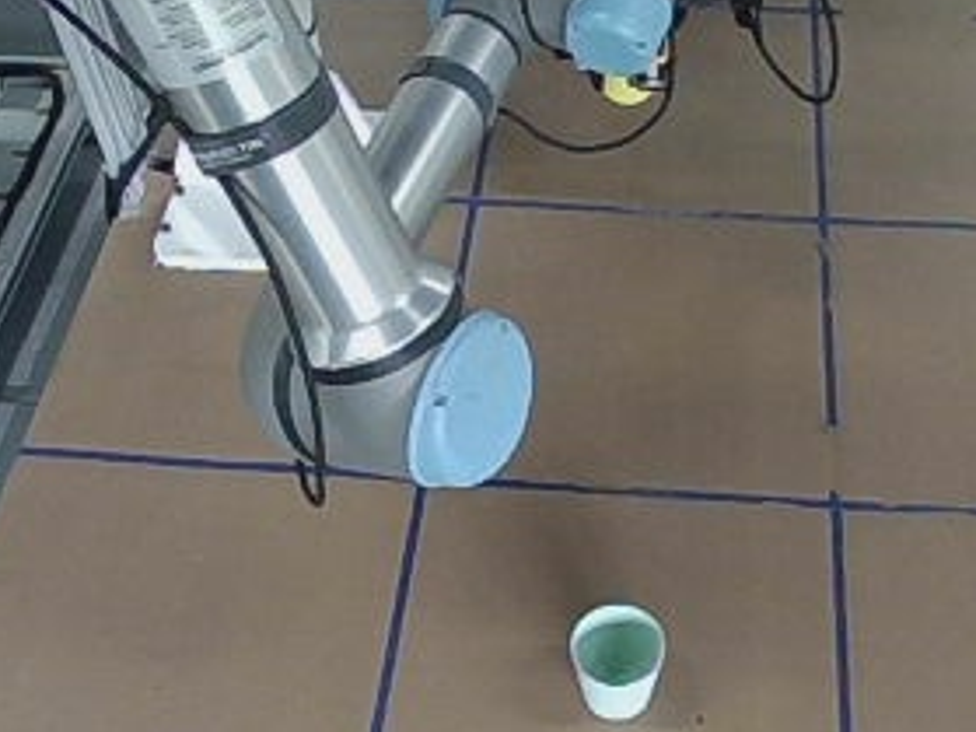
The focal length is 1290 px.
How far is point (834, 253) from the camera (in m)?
1.438
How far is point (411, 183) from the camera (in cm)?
99.5
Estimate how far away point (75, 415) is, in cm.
129.7
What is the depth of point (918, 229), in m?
1.456
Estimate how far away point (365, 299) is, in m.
0.789
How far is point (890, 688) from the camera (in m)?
1.122
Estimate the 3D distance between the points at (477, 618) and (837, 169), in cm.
72.4
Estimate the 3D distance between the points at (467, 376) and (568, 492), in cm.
43.3
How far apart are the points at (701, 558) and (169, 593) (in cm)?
48.8
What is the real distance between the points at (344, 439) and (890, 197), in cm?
86.8
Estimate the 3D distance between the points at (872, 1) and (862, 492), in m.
0.813
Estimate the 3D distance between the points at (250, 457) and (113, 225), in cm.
38.5
